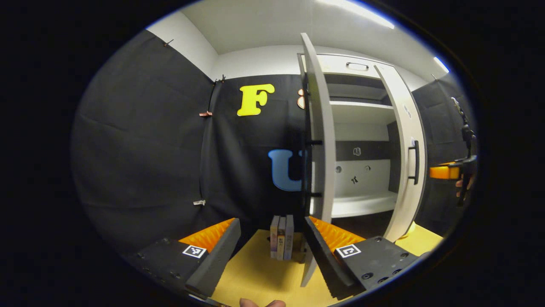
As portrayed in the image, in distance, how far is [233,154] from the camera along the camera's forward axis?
96.9 cm

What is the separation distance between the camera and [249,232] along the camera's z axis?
90.0 cm

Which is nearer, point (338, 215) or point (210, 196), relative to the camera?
point (338, 215)

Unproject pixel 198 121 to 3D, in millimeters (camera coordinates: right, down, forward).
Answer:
(-539, -279, 874)

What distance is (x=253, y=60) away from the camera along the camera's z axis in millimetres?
1155

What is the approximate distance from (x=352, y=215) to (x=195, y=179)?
93.6 cm

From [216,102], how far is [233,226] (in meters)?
1.16

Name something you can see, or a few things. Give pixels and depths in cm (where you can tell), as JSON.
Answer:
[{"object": "wooden worktop", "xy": [256, 273]}, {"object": "tall white cabinet", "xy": [362, 128], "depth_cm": 64.1}]

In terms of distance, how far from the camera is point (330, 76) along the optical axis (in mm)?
459

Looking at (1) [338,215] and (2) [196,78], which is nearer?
(1) [338,215]

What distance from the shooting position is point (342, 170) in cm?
66.0

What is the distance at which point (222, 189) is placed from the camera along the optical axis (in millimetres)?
939

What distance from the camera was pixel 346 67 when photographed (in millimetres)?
408

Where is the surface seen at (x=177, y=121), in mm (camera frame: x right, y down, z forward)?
(-583, -239, 679)

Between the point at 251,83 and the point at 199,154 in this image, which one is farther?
the point at 251,83

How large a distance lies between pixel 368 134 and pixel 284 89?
0.75 m

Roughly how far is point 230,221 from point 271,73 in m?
1.33

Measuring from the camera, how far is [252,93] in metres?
1.02
